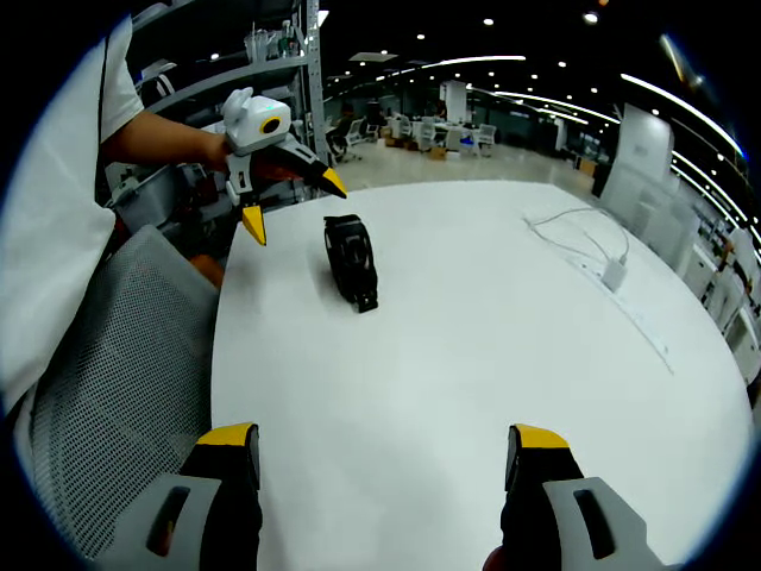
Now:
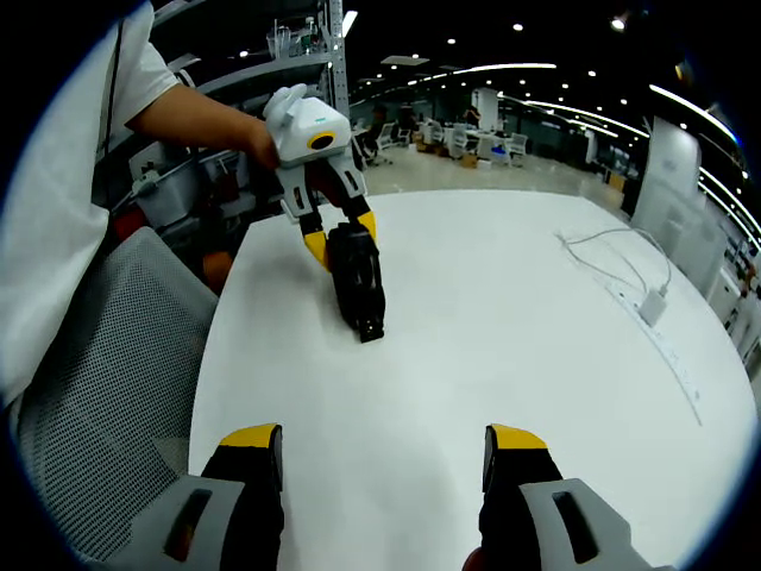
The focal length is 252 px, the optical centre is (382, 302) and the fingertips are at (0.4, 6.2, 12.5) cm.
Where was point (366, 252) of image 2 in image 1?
[361, 236]
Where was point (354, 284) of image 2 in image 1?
[352, 263]
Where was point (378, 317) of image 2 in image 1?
[372, 291]
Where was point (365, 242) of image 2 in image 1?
[359, 228]
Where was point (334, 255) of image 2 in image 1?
[333, 239]
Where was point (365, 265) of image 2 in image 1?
[360, 247]
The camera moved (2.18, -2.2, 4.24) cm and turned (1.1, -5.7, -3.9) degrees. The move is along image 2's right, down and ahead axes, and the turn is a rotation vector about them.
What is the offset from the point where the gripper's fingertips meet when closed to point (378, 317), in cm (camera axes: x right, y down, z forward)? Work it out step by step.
Match in image 1: (372, 291)
Lens distortion: small
With the camera's turn undone = (372, 291) rotated by (-1.1, 5.7, 3.9) degrees = (398, 296)
Parallax in y = 296 - 317 = -21 px
Pixels from centre = 296 - 302 = -6 px
Depth = (focal length * move down - pixels from centre * move ahead) / parallax = (252 * (-2.2) - (-6) * 4.24) / (-21) = (-554.4 - (-25.44)) / (-21) = -528.96 / (-21) = 25.2 cm
Right of the camera = (x - centre x) * depth / focal length = (378 - 382) * 25.2 / 252 = -0.4 cm
Down from the camera = (y - centre y) * depth / focal length = (317 - 302) * 25.2 / 252 = 1.5 cm
Offset = (right, down, depth) - fingertips = (-0.4, 1.5, 25.2) - (0.4, 6.2, 12.5) = (-0.8, -4.7, 12.7) cm
Between the fingers? no
